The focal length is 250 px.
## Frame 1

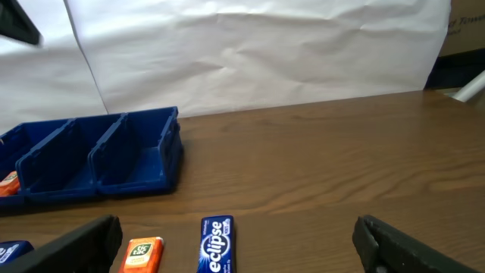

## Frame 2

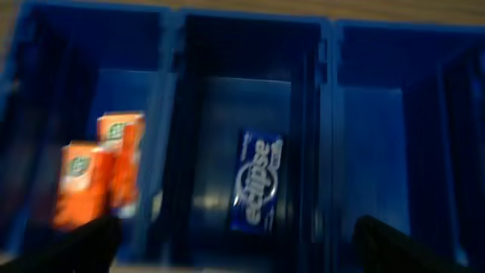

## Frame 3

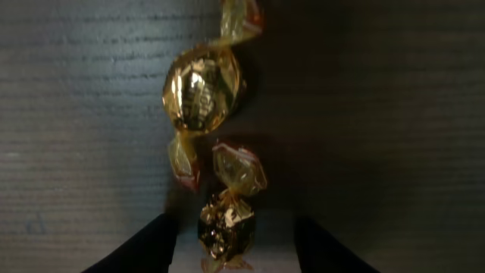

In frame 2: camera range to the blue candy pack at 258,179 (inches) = 7.3
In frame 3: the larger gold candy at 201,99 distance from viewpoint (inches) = 2.6
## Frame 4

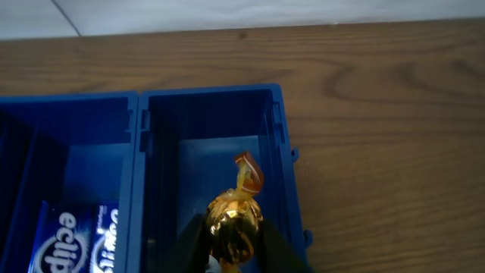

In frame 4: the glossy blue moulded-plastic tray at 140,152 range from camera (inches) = 6.2
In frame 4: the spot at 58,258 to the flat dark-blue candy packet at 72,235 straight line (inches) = 0.6
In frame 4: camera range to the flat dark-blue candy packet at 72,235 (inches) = 7.1
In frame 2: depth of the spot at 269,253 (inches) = 7.5
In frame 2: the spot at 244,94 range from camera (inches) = 8.9
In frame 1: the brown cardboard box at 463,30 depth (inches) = 24.2
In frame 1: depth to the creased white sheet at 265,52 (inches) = 21.9
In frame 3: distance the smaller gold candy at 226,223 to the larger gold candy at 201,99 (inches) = 1.6
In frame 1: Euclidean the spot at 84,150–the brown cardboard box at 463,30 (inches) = 35.9
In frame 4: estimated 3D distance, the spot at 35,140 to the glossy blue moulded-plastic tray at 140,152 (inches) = 4.0
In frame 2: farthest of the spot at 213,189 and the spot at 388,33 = spot at 213,189
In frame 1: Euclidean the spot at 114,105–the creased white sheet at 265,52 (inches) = 14.7
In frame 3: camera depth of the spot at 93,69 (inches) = 3.0
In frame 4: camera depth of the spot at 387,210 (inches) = 9.1
